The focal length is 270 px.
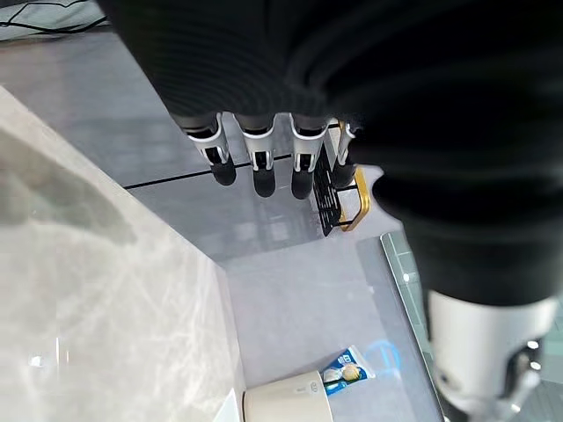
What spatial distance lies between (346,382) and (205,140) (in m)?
0.447

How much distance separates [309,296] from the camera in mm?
495

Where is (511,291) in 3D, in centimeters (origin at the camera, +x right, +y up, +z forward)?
(5.3, -1.5, 6.4)

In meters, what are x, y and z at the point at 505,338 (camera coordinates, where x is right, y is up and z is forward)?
(0.057, -0.029, 0.071)

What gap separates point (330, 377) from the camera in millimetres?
450

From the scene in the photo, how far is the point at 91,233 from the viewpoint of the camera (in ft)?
0.410

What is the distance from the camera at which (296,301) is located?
490mm

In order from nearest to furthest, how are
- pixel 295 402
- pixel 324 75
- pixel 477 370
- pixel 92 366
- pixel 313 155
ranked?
1. pixel 324 75
2. pixel 477 370
3. pixel 92 366
4. pixel 313 155
5. pixel 295 402

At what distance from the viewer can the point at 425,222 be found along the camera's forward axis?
0.211 ft

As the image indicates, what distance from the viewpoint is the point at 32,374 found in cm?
8.2

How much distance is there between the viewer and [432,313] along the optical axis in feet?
0.273

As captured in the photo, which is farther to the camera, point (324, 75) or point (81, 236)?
point (81, 236)

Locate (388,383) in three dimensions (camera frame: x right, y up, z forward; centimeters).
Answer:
(17.2, -26.2, 46.5)

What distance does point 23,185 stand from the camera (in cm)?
9.2

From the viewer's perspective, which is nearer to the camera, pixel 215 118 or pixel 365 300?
pixel 215 118

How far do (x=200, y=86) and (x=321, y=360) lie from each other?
0.480 m

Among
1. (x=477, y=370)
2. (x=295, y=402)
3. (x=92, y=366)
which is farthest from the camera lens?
(x=295, y=402)

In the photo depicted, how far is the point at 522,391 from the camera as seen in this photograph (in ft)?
0.258

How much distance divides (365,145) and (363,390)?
50.0 centimetres

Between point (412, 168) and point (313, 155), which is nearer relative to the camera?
point (412, 168)

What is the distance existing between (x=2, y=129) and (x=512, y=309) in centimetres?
15.7
